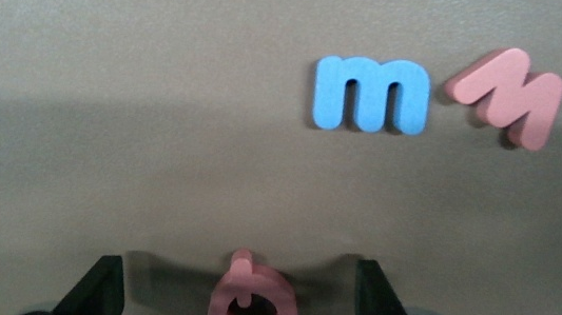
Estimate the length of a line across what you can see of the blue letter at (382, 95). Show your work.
Physical size ~ 3.6 cm
Endpoints: (315, 91), (428, 98)
Apparent size = sqrt((428 - 315)**2 + (98 - 91)**2) = 113 px
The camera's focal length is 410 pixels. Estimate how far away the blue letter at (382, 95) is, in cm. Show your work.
Distance from the camera = focal length * physical size / apparent size = 410 * 3.6 / 113 = 13.1 cm
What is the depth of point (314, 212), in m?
0.14
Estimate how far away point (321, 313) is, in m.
0.15
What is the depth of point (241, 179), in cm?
14.4
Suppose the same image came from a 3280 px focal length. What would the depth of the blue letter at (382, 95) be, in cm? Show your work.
Distance from the camera = focal length * physical size / apparent size = 3280 * 3.6 / 113 = 104.5 cm
